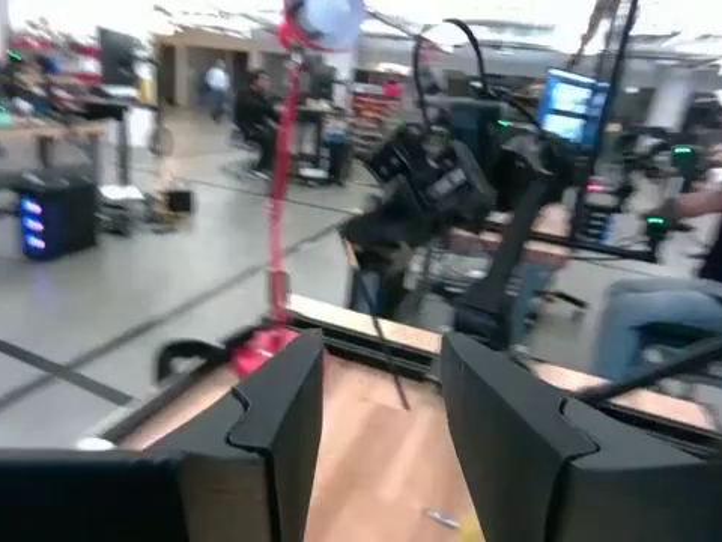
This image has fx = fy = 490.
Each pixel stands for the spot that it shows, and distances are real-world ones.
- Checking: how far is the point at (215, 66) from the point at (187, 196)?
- About 1.48 m.
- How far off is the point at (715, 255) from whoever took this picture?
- About 1.84 m.
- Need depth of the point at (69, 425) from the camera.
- About 1.81 m.
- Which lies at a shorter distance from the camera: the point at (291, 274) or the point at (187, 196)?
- The point at (291, 274).
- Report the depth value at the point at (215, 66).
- About 4.90 m.
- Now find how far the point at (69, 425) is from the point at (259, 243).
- About 2.49 m.
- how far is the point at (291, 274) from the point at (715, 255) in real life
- About 2.43 m.
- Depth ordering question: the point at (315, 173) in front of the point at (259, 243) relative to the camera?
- No.
